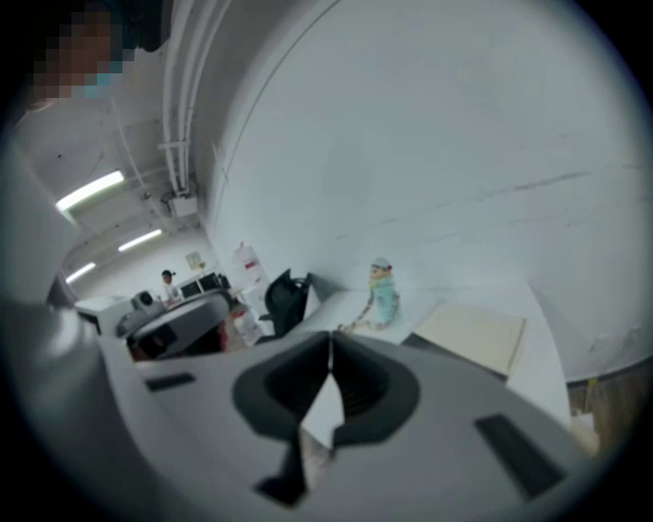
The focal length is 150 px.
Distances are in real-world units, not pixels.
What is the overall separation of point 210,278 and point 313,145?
3.020 meters

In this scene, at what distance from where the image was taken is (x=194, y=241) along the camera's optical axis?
177.05 inches

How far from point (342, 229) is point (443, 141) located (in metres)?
0.543

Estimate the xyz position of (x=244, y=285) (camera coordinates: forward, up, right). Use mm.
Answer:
(1720, -377, -1041)

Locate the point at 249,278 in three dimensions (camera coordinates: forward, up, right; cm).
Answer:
(164.4, -27.3, -92.3)

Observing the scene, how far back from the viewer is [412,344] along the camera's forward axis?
0.331m

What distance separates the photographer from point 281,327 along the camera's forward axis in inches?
23.95

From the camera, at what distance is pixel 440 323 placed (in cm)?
30.7

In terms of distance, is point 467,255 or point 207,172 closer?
point 467,255

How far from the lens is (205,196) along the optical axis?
2759mm

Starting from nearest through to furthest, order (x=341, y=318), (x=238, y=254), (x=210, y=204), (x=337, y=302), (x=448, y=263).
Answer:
(x=448, y=263), (x=341, y=318), (x=337, y=302), (x=238, y=254), (x=210, y=204)

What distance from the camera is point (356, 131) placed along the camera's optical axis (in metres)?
0.493

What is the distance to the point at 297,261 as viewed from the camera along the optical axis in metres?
1.131

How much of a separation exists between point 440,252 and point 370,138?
488 mm

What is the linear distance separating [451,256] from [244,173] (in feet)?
5.191

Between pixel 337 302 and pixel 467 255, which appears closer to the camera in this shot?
pixel 467 255

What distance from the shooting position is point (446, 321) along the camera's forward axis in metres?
0.303

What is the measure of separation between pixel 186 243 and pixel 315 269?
6004 mm

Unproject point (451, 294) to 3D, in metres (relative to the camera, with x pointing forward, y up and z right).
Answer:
(0.487, -0.149, 0.467)

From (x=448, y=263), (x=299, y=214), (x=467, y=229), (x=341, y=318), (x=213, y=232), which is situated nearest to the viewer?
(x=467, y=229)

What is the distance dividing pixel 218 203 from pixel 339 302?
2.475m

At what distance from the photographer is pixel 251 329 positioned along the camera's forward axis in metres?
1.994

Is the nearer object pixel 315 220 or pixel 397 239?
pixel 397 239
